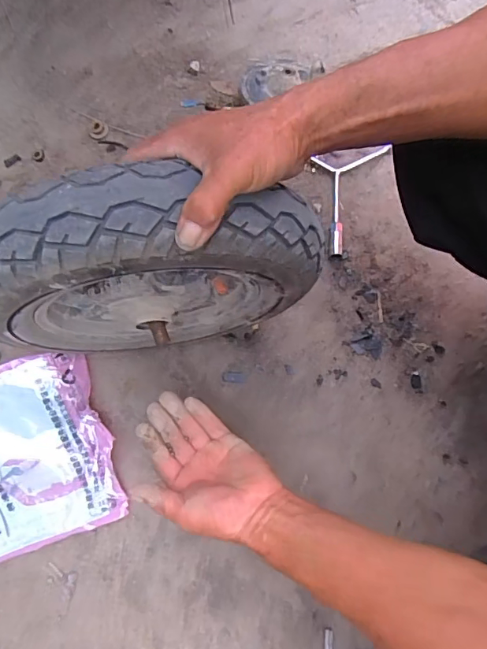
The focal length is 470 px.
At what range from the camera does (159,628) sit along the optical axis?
542 mm

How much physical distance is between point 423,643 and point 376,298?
0.432 meters

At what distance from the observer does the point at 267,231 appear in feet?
1.140

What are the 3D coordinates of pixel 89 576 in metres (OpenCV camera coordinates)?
(-0.187, 0.305, 0.555)

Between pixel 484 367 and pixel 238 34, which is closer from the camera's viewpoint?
pixel 484 367

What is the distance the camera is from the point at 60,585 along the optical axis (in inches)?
21.70

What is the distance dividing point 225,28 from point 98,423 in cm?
67.2

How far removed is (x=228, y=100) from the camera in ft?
2.460

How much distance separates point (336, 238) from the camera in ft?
2.209

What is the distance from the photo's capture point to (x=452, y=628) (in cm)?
30.0

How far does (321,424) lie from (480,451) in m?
0.195

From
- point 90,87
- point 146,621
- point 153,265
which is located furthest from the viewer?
point 90,87

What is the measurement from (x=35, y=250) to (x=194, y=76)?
0.580m

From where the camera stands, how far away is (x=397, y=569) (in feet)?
1.119

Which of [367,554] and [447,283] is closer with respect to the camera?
[367,554]

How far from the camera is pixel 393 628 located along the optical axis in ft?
1.047

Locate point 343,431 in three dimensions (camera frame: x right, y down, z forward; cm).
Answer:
(12.4, 13.4, 60.3)

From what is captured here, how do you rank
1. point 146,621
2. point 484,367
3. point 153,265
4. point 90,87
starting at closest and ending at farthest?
point 153,265 < point 146,621 < point 484,367 < point 90,87

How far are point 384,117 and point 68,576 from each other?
587 mm

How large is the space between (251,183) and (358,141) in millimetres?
92

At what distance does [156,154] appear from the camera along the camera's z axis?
0.337 m

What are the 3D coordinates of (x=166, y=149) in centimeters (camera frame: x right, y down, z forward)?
(-5.5, -12.5, 33.2)

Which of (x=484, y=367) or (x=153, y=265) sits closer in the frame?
(x=153, y=265)
